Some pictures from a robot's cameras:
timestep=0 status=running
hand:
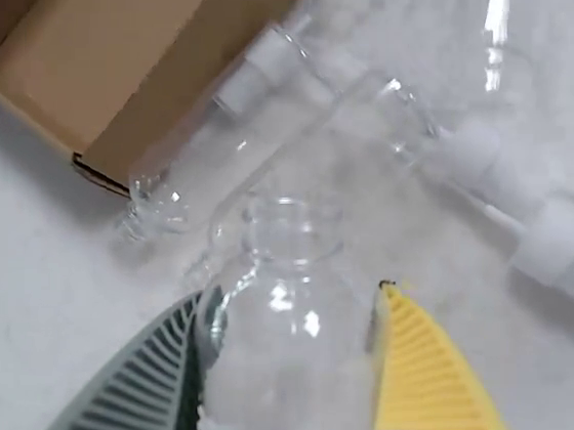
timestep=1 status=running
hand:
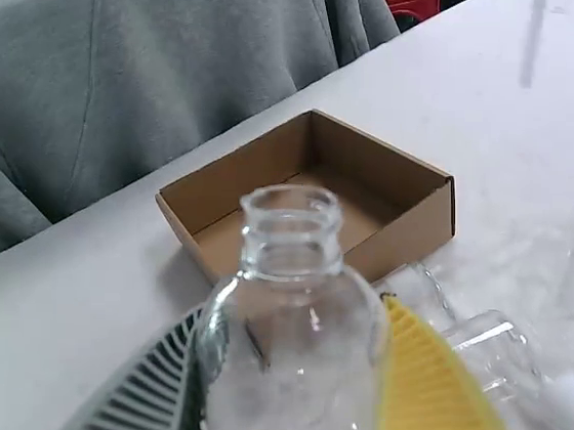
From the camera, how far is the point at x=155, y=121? Close to 516 millimetres.
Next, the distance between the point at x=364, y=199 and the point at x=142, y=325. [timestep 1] Looks like 220 millimetres.
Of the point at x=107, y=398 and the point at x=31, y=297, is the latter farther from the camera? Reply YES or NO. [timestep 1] YES
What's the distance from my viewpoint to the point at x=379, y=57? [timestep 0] Its depth is about 219 millimetres.
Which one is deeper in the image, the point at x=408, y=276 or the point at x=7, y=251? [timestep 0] the point at x=7, y=251
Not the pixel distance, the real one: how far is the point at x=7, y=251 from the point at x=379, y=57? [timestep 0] They're about 211 millimetres apart.
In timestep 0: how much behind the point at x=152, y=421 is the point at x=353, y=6 The gap is 148 millimetres.
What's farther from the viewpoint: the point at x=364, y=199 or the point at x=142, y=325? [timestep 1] It would be the point at x=364, y=199.
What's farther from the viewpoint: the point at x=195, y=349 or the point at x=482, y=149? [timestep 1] The point at x=482, y=149 is further away.
